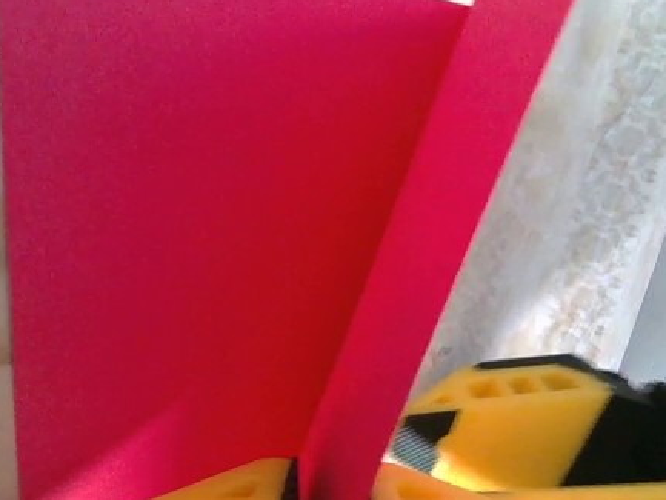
Between the point at (46,479) and the point at (39,14), the one that lies farther from the camera is the point at (46,479).
Of the point at (79,130) and the point at (469,334), the more remote from the camera is the point at (469,334).
Between the paper at (180,202) and the point at (234,428), the nearer to the camera turns out to be the paper at (180,202).
From the viewpoint of this photo, the point at (216,462) is 11.8 centimetres away.
